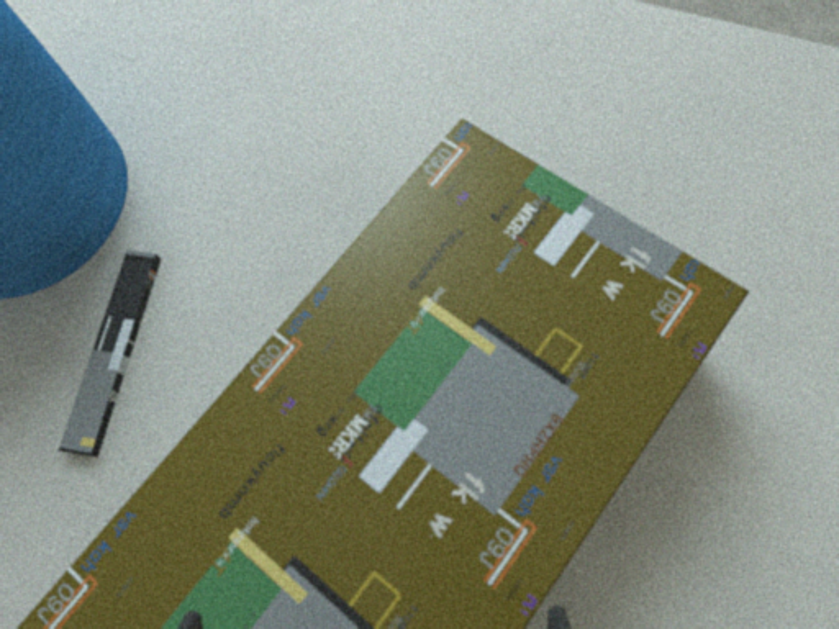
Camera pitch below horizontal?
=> 71°.
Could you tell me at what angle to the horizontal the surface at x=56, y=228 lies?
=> 87°.
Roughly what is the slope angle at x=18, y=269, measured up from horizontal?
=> 86°.
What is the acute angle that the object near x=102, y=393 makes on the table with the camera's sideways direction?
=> 81°.
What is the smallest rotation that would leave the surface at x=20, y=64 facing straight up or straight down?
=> 89°.
